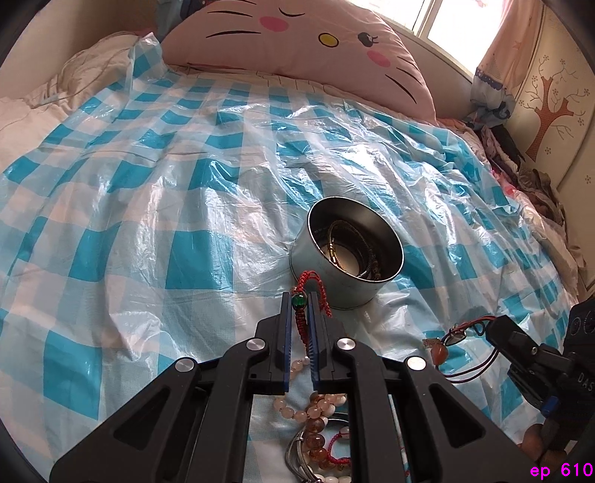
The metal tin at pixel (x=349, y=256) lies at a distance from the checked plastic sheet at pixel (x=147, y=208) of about 8.2 inches.
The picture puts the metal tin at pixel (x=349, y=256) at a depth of 9.4 inches.
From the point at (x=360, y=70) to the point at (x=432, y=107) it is 14.7 inches.
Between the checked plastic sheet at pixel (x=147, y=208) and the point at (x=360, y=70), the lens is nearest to the checked plastic sheet at pixel (x=147, y=208).
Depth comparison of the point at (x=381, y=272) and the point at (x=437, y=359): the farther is the point at (x=381, y=272).
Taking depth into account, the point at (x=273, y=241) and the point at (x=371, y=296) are 4.1 inches apart.
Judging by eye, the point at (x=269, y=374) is 2.6 inches from the camera.
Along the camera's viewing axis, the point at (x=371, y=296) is 7.7 inches out.
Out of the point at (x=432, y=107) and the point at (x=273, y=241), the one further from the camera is the point at (x=432, y=107).
